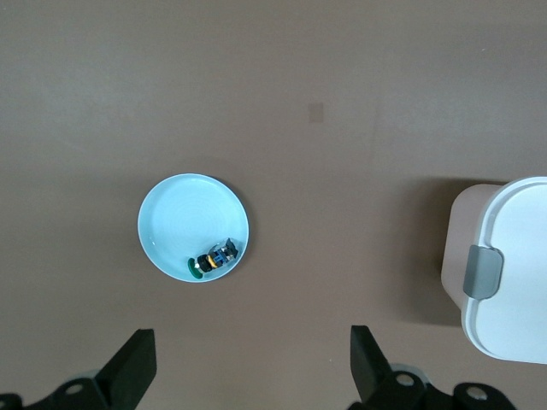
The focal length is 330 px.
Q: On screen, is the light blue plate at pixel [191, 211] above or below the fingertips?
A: above
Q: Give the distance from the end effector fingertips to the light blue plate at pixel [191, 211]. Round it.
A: 42 cm
